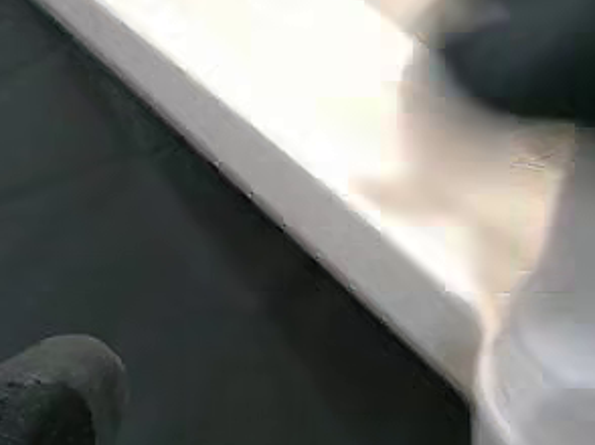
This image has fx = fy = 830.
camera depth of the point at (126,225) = 0.25 metres
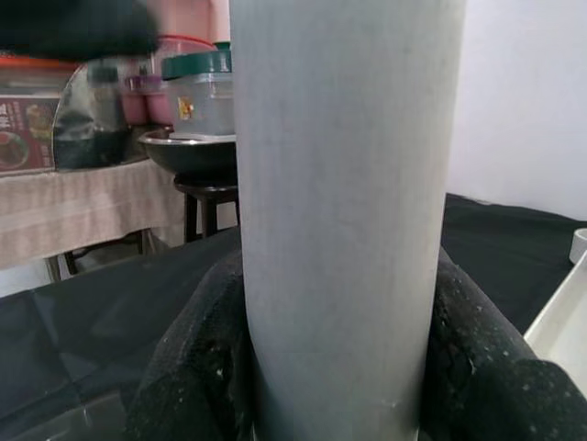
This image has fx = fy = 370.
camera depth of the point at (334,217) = 0.05 metres
